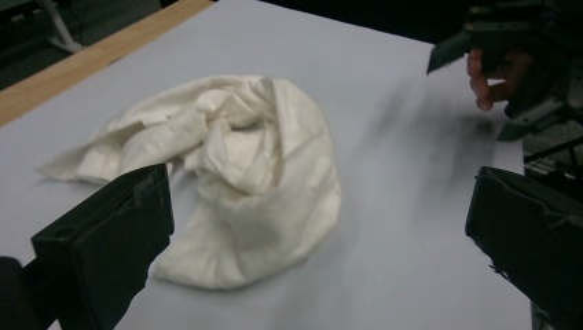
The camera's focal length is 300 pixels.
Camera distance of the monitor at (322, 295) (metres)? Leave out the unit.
not in frame
Tell me the distance from the camera to the cloth at (234, 171). In metres, please. Leave out the unit.
0.216
How far does the surface at (213, 169) lie from the point of view of this shot (metres)? Leave out the unit.
0.218
what is distance of the surface at (266, 288) to the camera
In metres, please. Leave out the unit.
0.217
